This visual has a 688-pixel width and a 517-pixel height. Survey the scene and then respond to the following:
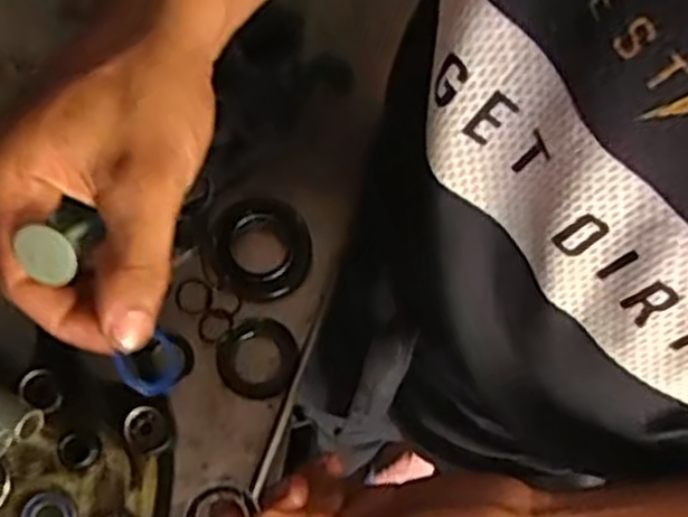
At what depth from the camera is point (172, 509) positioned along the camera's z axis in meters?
0.50

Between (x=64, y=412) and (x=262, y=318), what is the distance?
0.13 metres

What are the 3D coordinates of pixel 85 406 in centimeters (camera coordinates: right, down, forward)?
(-14.8, 8.5, 50.2)

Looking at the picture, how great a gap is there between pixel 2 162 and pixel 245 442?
10.21 inches

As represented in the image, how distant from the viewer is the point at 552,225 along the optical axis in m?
0.32

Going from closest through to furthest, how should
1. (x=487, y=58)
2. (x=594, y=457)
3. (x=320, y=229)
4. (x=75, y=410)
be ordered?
(x=487, y=58) → (x=594, y=457) → (x=75, y=410) → (x=320, y=229)

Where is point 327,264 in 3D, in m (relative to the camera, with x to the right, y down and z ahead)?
(-0.011, 0.004, 0.568)

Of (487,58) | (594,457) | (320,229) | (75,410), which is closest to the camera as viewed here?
(487,58)

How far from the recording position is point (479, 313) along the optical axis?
1.284ft

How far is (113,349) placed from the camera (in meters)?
0.33

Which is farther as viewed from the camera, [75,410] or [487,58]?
[75,410]

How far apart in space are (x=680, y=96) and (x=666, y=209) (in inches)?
1.84

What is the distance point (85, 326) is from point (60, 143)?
0.07 m

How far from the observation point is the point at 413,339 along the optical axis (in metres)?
0.46

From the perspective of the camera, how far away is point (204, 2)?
0.33 metres

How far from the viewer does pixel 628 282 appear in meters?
0.31

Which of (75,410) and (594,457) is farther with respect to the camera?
(75,410)

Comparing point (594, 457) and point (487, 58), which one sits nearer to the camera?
point (487, 58)

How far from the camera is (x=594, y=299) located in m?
0.33

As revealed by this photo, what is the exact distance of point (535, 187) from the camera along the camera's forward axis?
319 millimetres

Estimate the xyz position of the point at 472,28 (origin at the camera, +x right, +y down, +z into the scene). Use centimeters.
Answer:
(4.2, -7.5, 29.2)

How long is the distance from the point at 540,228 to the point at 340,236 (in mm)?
265

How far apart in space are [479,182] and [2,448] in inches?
12.57
